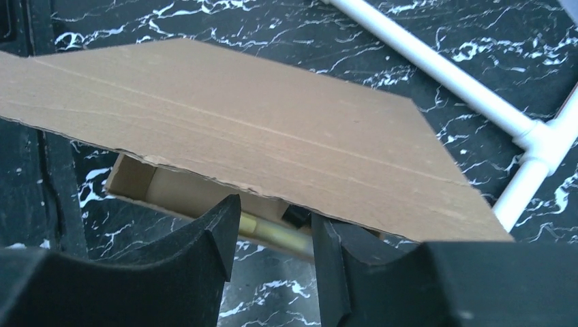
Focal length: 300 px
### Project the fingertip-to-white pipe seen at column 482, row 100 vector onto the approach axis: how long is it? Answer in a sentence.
For the fingertips to be even with the white pipe seen at column 482, row 100, the arm must advance 204 mm.

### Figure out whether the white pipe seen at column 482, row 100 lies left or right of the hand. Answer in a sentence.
With the gripper as reference, the white pipe seen at column 482, row 100 sits to the right.

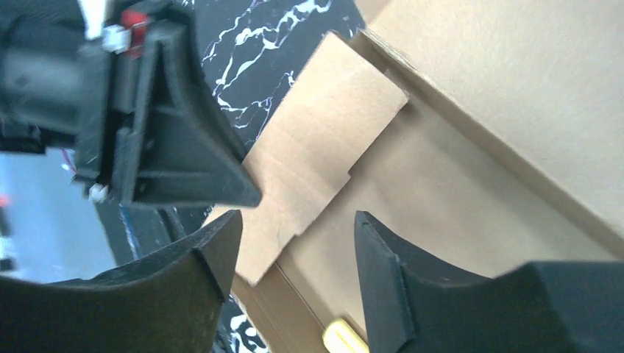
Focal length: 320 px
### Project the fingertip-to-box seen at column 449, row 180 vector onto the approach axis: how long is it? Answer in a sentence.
For the fingertips to be even with the box seen at column 449, row 180, the arm must advance 46 mm.

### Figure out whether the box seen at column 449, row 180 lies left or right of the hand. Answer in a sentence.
With the gripper as reference, the box seen at column 449, row 180 sits to the right.

